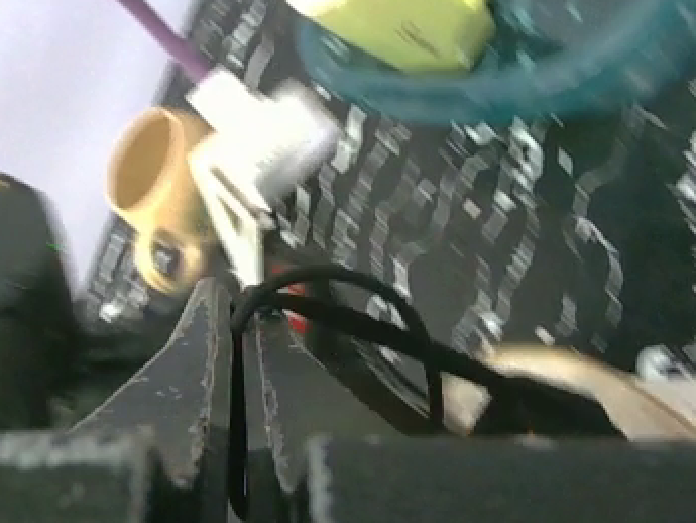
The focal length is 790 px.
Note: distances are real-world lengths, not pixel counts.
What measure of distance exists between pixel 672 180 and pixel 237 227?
0.237 m

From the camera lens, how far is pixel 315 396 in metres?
0.092

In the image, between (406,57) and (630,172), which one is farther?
(406,57)

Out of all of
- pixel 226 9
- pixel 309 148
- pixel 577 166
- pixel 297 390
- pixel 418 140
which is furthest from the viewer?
pixel 226 9

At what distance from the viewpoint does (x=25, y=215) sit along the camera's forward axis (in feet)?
0.707

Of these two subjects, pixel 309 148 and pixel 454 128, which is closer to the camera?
pixel 309 148

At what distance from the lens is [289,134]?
25.8 centimetres

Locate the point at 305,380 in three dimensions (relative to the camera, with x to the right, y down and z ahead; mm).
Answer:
(-5, 14, 97)

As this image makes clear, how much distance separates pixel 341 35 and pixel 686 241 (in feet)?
0.700

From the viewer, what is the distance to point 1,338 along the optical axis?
0.204 meters

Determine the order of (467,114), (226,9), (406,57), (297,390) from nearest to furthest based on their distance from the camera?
1. (297,390)
2. (467,114)
3. (406,57)
4. (226,9)

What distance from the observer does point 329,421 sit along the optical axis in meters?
0.085

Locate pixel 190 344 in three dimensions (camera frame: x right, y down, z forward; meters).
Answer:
(-0.022, 0.011, 0.110)

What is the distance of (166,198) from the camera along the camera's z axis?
1.772ft

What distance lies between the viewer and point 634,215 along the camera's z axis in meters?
0.403

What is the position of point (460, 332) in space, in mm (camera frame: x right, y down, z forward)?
(61, 38, 448)

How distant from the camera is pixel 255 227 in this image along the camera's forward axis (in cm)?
25.4

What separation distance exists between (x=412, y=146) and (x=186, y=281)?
7.55 inches

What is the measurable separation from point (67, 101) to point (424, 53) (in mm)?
438

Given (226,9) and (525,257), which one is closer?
(525,257)

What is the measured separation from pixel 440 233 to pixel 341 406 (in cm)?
39.4

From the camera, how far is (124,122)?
31.80 inches

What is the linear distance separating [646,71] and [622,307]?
0.116 metres
